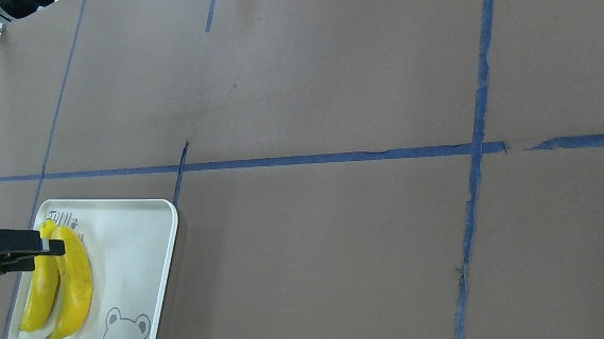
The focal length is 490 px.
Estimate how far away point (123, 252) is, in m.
0.71
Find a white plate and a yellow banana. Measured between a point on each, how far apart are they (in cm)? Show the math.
White plate: pixel (127, 236), depth ≈ 71.4 cm
Yellow banana: pixel (73, 264), depth ≈ 73.8 cm
Difference across the image ≈ 9.9 cm
Depth difference = 73.8 − 71.4 = 2.4 cm
Total distance = √(difference across the image² + depth difference²) = √(9.9² + 2.4²) = 10.2 cm
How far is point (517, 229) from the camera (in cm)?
39.8
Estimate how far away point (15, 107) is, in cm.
107.5
